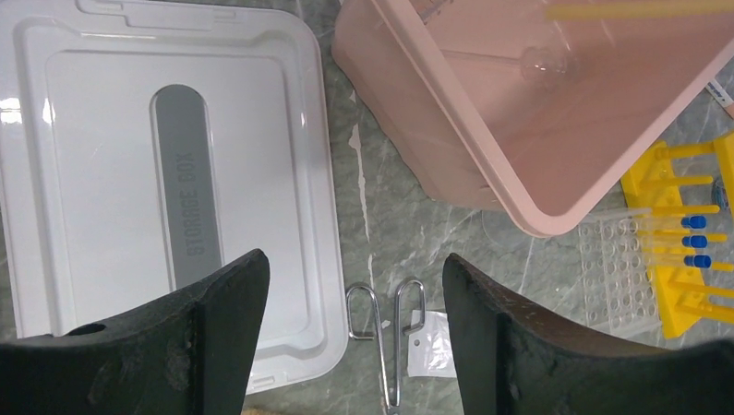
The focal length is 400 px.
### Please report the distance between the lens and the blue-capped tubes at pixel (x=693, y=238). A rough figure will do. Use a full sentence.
The camera is separated from the blue-capped tubes at pixel (x=693, y=238) by 379 mm.

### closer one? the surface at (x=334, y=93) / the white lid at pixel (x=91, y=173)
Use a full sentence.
Checking the surface at (x=334, y=93) against the white lid at pixel (x=91, y=173), the one with less depth is the white lid at pixel (x=91, y=173).

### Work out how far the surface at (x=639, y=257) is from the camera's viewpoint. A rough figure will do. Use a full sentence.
The estimated depth of the surface at (x=639, y=257) from the camera is 448 mm.

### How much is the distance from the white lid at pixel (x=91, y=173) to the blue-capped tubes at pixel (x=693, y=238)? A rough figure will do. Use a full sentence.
The real-world distance between the white lid at pixel (x=91, y=173) and the blue-capped tubes at pixel (x=693, y=238) is approximately 516 mm.

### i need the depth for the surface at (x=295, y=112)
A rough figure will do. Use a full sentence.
The surface at (x=295, y=112) lies at roughly 313 mm from the camera.

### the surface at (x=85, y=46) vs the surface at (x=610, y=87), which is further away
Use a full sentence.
Of the surface at (x=85, y=46) and the surface at (x=610, y=87), the one farther from the camera is the surface at (x=610, y=87).

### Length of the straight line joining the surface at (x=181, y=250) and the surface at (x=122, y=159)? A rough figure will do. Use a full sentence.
The estimated distance from the surface at (x=122, y=159) to the surface at (x=181, y=250) is 73 mm.

